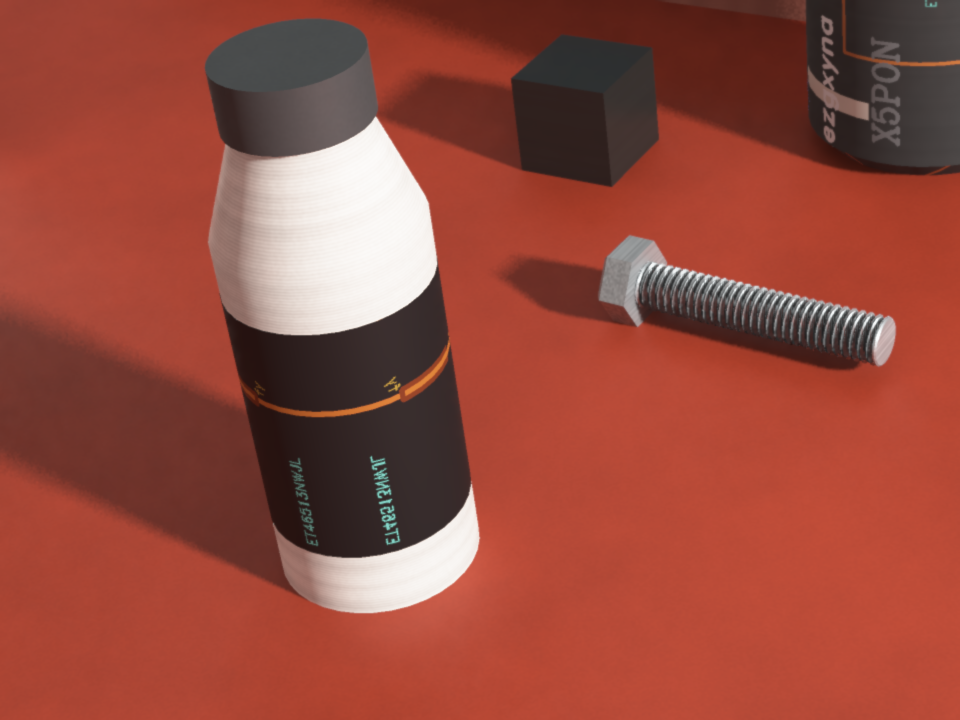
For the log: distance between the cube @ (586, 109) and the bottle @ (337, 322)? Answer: 18.4 cm.
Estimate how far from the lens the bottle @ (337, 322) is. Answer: 36.1 cm.
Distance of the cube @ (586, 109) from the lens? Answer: 52.5 cm.
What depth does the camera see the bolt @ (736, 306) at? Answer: 45.6 cm.
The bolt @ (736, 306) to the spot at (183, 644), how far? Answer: 15.2 cm.
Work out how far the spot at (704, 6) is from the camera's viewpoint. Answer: 62.4 cm.
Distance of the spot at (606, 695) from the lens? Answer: 37.3 cm.
